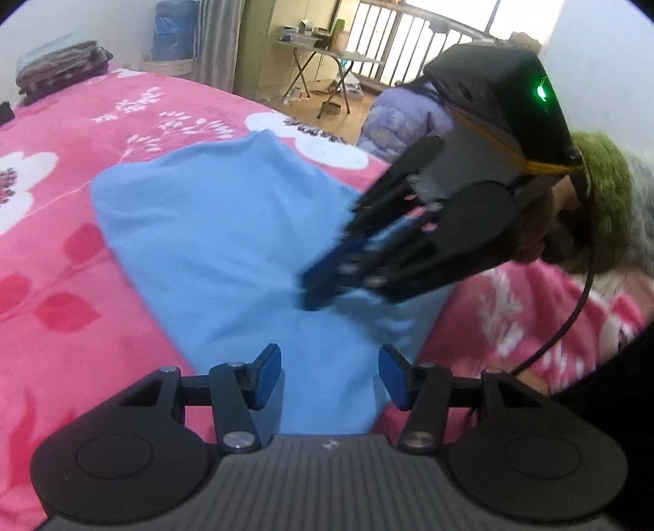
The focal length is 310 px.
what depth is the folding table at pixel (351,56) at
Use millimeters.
1541 millimetres

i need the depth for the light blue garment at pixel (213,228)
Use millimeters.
224 millimetres

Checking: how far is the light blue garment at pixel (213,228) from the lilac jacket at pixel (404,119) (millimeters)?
685 millimetres

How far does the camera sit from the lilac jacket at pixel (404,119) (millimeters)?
709 millimetres

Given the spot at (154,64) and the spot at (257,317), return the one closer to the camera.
The spot at (257,317)

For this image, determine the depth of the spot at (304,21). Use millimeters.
1533 millimetres

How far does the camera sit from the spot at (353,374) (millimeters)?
186 millimetres

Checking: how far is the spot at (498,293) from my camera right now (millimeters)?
278 millimetres

